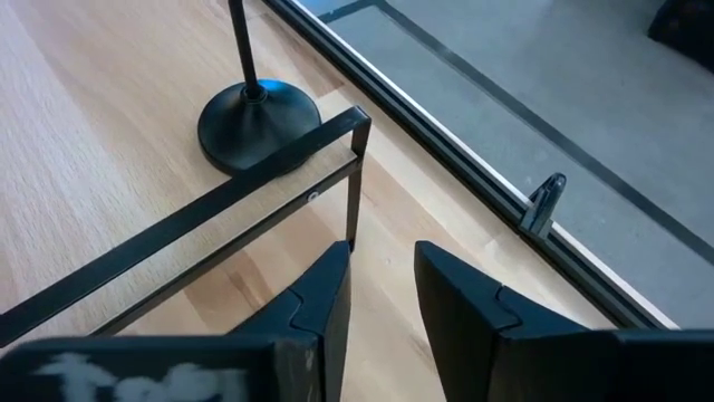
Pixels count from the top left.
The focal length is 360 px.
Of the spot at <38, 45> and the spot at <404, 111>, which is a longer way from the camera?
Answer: The spot at <404, 111>.
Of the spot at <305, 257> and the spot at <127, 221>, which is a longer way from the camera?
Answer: The spot at <305, 257>.
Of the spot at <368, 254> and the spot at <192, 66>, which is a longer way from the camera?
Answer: The spot at <368, 254>.
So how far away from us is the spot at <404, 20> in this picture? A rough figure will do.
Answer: About 189 centimeters.
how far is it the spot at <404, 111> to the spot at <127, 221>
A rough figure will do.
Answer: About 30 centimeters.
